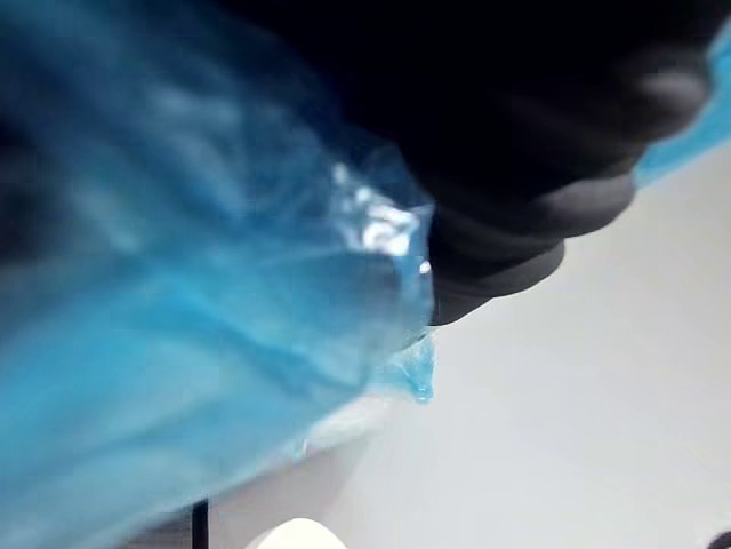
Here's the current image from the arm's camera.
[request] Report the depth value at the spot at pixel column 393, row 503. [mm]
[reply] 825
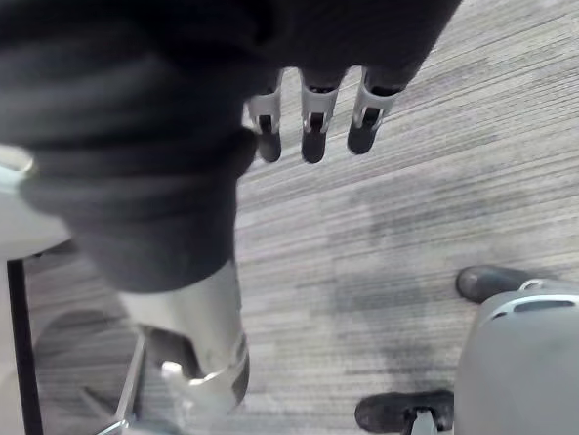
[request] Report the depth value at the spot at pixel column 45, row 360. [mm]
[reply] 944
